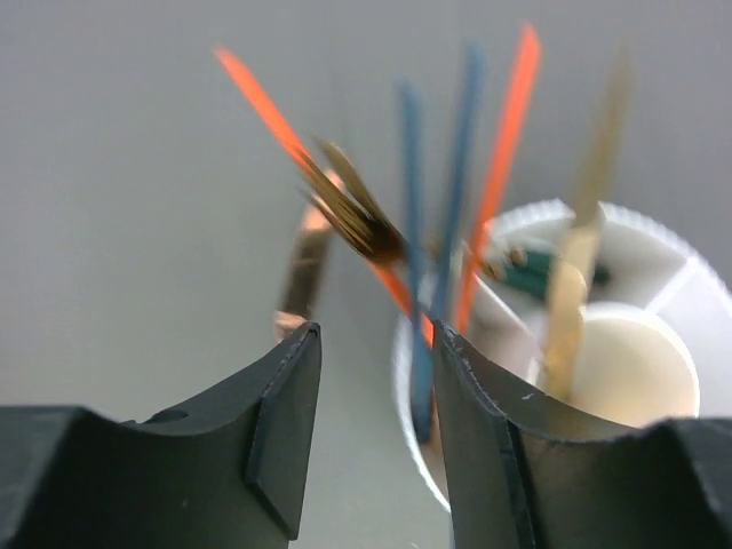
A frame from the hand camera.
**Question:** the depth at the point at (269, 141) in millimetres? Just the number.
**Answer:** 283

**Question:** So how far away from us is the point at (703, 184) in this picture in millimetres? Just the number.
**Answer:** 286

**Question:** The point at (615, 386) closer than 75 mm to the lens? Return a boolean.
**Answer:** false

